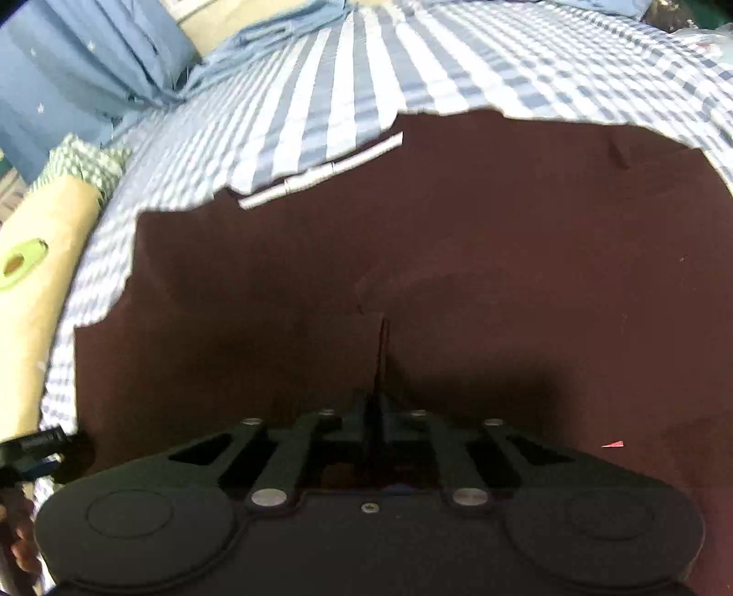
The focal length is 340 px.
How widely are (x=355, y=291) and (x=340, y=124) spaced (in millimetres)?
244

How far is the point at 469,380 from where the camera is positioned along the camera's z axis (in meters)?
0.177

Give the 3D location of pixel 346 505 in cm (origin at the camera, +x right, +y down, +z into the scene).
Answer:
(-0.4, 3.4, 5.4)

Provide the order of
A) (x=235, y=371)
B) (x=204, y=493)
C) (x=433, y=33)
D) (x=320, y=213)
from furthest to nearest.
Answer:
(x=433, y=33), (x=320, y=213), (x=235, y=371), (x=204, y=493)

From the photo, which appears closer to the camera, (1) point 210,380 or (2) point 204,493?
(2) point 204,493

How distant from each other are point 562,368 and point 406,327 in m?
0.095

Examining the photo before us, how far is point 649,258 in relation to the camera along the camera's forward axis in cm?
16.6

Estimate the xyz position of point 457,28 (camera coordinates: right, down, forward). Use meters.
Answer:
(0.157, -0.519, 0.441)

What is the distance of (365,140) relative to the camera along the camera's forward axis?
32.1 cm

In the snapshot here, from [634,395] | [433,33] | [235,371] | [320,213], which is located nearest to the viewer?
[634,395]

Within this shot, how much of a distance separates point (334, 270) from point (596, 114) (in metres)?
0.316

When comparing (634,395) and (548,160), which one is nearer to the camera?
(634,395)

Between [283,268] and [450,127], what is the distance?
0.199m

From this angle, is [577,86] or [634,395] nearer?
[634,395]

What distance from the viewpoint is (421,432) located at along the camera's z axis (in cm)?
8.9

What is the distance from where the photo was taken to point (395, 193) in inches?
10.37

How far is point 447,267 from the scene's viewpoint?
0.720 ft

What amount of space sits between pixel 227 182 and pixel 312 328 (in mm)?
280

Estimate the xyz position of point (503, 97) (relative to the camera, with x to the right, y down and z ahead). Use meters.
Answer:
(0.146, -0.241, 0.301)

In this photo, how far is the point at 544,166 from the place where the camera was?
22.9 centimetres

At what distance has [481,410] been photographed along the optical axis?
0.168 metres

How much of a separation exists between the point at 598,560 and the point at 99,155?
94.3 centimetres

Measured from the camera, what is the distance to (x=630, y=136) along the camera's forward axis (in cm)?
20.0
